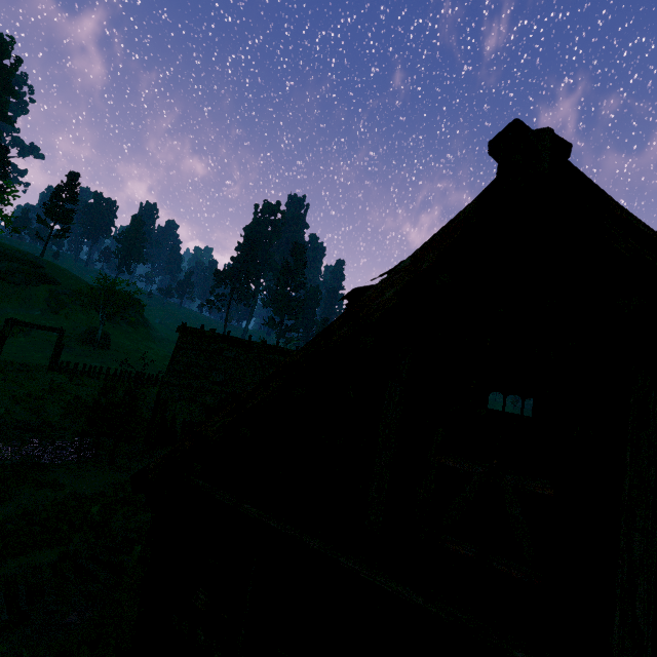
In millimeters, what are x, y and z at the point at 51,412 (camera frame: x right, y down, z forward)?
(-19226, 5814, 22828)

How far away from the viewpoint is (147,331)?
62.9 meters

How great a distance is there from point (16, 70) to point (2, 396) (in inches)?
3165

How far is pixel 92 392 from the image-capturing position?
1094 inches

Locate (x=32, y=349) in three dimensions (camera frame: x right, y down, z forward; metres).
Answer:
(-33.10, 2.35, 36.72)

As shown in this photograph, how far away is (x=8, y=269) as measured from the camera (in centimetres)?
4772

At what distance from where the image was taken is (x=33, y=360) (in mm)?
31297

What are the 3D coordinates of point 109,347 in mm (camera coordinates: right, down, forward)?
(-31358, 2717, 47000)

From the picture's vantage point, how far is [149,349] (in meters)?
55.3

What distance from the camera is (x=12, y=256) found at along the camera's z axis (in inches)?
1948

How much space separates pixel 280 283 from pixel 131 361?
38.6 meters

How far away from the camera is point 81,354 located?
40.4 metres

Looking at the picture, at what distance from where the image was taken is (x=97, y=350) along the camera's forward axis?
43688 millimetres

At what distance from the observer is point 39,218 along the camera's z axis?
55094 millimetres
